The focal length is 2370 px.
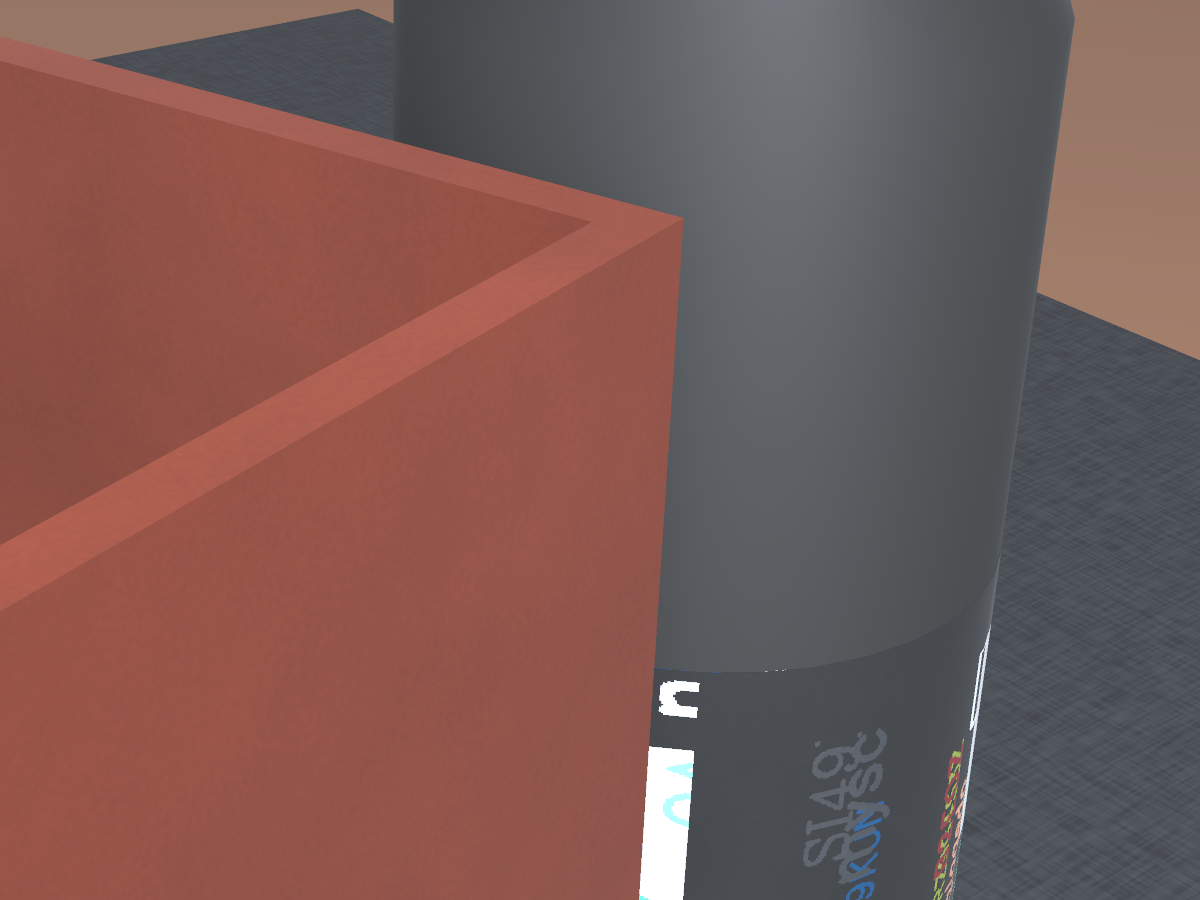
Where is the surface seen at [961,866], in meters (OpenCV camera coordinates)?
(0.081, 0.093, 0.529)

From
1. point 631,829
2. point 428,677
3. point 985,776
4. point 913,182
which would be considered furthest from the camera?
point 985,776

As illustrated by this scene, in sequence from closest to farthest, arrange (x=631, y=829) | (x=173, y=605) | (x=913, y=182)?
(x=173, y=605), (x=913, y=182), (x=631, y=829)

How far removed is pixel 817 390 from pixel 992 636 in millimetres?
343

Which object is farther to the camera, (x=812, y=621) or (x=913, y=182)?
(x=812, y=621)

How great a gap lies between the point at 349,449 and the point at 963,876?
334 mm

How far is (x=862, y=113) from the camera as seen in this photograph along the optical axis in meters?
0.273

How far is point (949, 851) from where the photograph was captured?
34.8 centimetres

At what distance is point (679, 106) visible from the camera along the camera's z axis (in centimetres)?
27.1

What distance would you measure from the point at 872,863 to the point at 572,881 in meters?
0.055

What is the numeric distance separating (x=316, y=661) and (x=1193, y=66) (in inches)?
159.45

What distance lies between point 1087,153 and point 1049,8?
11.348 ft

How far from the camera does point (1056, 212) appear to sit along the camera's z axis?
3422 mm

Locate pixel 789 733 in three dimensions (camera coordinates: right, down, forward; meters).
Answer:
(0.025, 0.037, 0.311)

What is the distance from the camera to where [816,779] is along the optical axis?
0.315 meters

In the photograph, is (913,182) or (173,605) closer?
(173,605)

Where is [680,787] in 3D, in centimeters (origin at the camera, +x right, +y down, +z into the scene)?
(1.1, 4.4, 31.3)

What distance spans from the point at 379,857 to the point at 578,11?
0.099m

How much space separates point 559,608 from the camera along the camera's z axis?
0.269 meters

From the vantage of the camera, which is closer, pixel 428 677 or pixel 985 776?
pixel 428 677

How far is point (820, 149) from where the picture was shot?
0.273 m

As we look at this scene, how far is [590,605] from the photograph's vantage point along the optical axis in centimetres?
27.5

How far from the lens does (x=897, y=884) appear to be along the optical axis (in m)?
0.334
